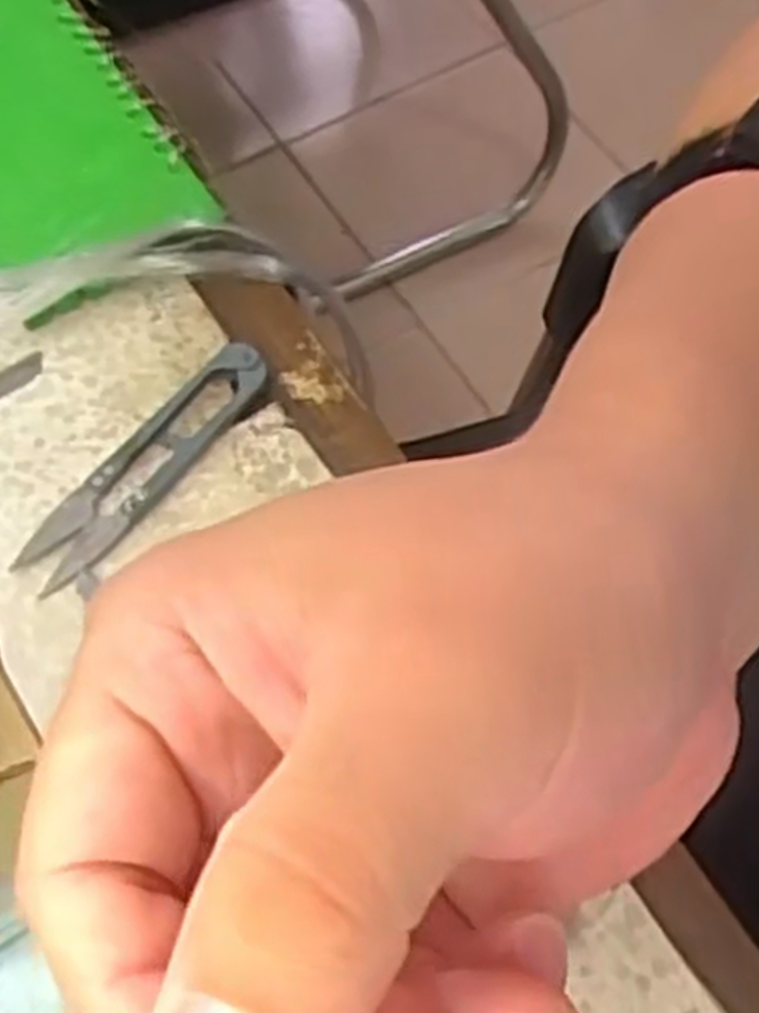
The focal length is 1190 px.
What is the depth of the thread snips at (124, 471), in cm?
37.4
